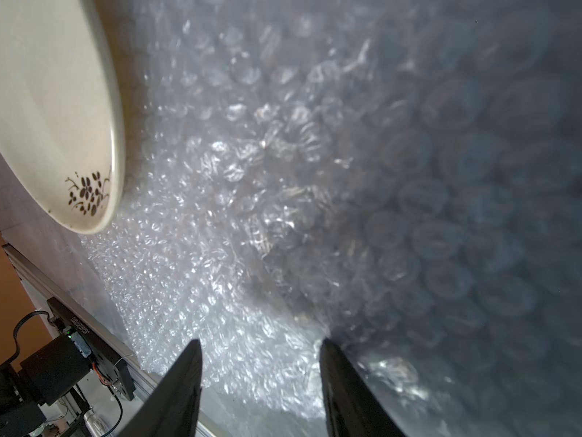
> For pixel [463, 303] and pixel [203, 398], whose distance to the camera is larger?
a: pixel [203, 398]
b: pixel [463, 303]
a
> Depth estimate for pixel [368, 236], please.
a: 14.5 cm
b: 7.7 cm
b
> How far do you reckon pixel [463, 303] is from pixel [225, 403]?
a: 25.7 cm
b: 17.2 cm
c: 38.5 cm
b
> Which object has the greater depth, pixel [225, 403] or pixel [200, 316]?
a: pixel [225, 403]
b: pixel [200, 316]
a
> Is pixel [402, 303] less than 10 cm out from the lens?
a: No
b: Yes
b
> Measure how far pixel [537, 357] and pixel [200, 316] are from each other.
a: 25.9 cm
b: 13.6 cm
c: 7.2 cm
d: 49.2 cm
b
